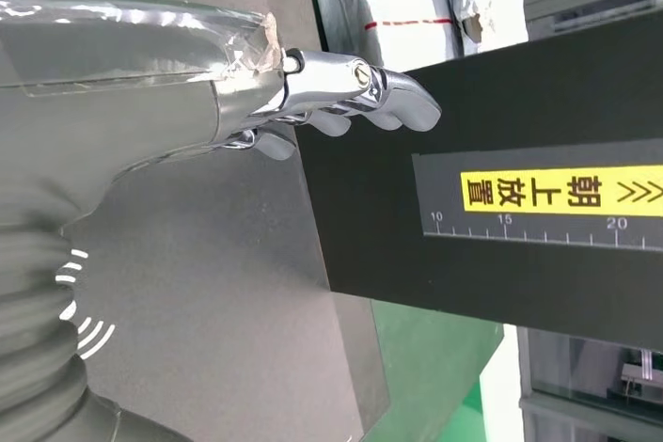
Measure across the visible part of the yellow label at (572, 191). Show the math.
Actual span ≈ 2.1 cm
Edges: (572, 168), (572, 213)
Apparent span = 213 - 168 = 45 px
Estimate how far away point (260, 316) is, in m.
0.266
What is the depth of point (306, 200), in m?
0.299
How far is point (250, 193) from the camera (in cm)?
25.8
